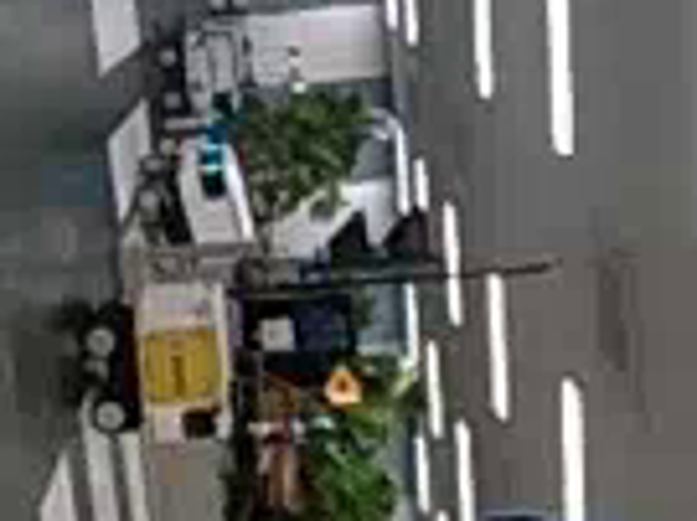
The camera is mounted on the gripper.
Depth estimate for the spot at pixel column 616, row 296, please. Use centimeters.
582.4 centimeters.
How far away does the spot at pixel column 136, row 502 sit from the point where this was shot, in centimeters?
639.7 centimeters.
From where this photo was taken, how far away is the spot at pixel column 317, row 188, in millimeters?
9207 millimeters.
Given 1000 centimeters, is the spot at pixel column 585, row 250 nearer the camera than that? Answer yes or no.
Yes.
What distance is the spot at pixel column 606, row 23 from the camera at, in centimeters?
559.2 centimeters.
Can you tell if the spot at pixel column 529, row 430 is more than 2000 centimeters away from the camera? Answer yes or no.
No.
